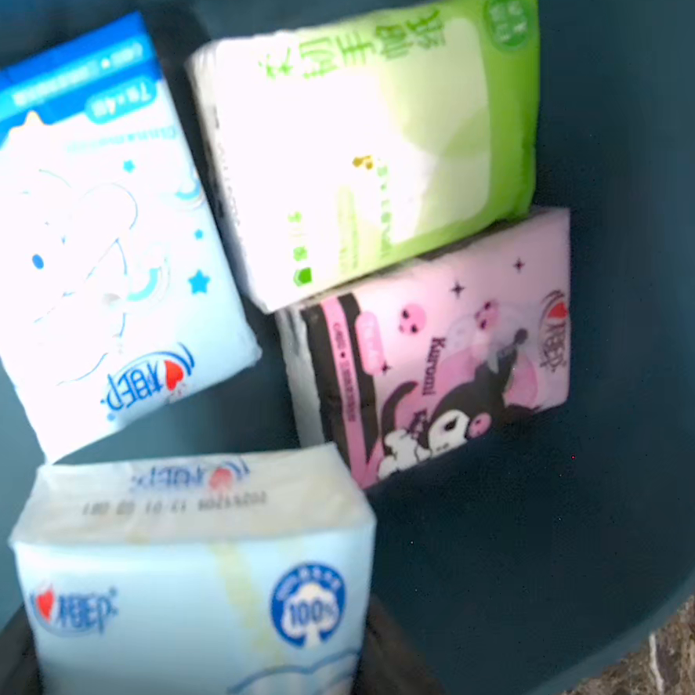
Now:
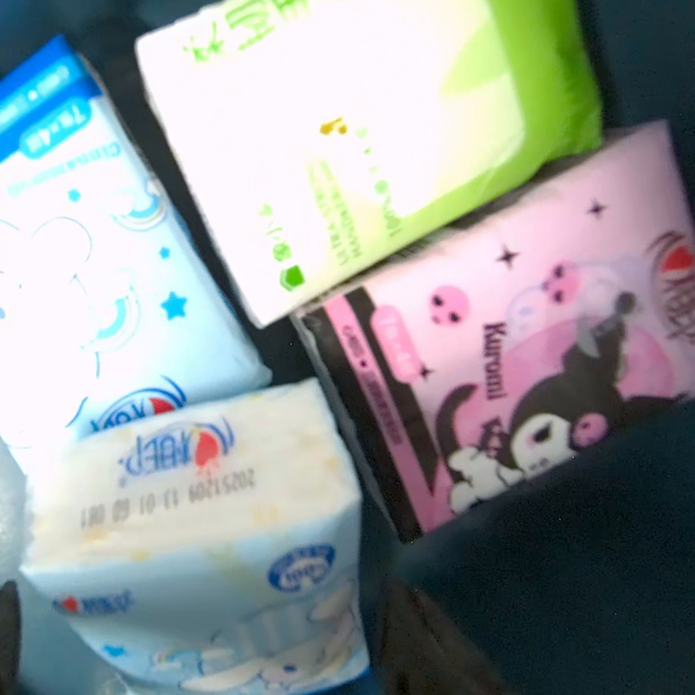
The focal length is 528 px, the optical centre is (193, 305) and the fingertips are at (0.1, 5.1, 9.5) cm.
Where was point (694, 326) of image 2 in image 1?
[556, 359]
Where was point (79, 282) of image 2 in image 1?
[119, 246]
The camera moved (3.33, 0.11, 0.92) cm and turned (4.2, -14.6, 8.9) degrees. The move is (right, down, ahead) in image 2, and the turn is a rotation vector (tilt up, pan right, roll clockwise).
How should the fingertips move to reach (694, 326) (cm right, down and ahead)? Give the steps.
In image 1: (556, 359)
Lens distortion: small
Corrected for the turn = (556, 359) rotated by (-4.2, 14.6, -8.9) degrees = (816, 333)
Parallax in x = 816 - 694 = 122 px
Pixels from centre = 816 - 193 = 623 px
Depth = (focal length * move right - pixels from centre * move ahead) / parallax = (528 * 3.33 - 623 * 0.92) / 122 = (1758.24 - 573.16) / 122 = 1185.08 / 122 = 9.7 cm
Right of the camera = (x - centre x) * depth / focal length = (694 - 193) * 9.7 / 528 = 9.2 cm
Down from the camera = (y - centre y) * depth / focal length = (326 - 305) * 9.7 / 528 = 0.4 cm
Offset = (right, down, depth) - fingertips = (9.2, 0.4, 9.7) - (0.1, 5.1, 9.5) = (9.1, -4.7, 0.2) cm
Between the fingers? no
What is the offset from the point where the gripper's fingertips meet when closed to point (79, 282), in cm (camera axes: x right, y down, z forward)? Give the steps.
In image 1: (119, 246)
Lens distortion: small
Corrected for the turn = (119, 246) rotated by (-4.2, 14.6, -8.9) degrees = (249, 287)
Parallax in x = 249 - 79 = 170 px
Pixels from centre = 249 - 193 = 56 px
Depth = (focal length * move right - pixels from centre * move ahead) / parallax = (528 * 3.33 - 56 * 0.92) / 170 = (1758.24 - 51.52) / 170 = 1706.72 / 170 = 10.0 cm
Right of the camera = (x - centre x) * depth / focal length = (79 - 193) * 10.0 / 528 = -2.2 cm
Down from the camera = (y - centre y) * depth / focal length = (282 - 305) * 10.0 / 528 = -0.4 cm
Offset = (right, down, depth) - fingertips = (-2.2, -0.4, 10.0) - (0.1, 5.1, 9.5) = (-2.3, -5.5, 0.5) cm
Between the fingers? no
